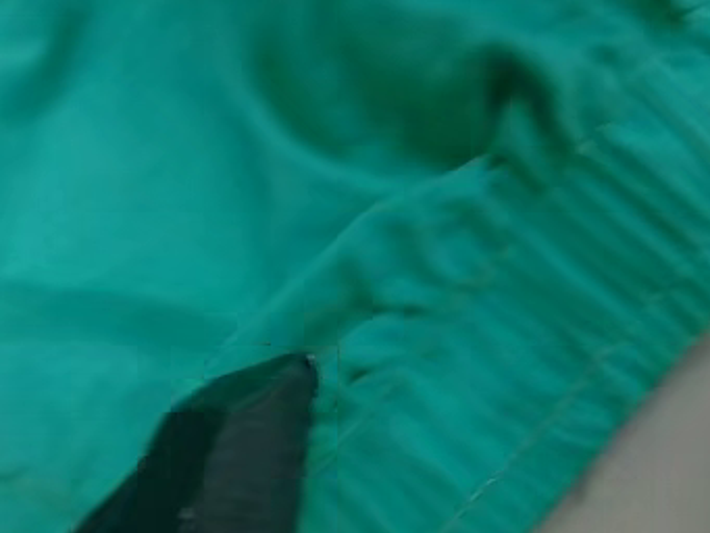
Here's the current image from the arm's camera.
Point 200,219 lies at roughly 11.7 centimetres from the camera.
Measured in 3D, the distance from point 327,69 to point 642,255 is 4.8 centimetres.
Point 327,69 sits 11.1 centimetres from the camera.
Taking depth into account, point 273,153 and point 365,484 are 4.7 centimetres apart.
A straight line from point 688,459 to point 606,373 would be 1.4 centimetres long.
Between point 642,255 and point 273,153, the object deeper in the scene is point 273,153.
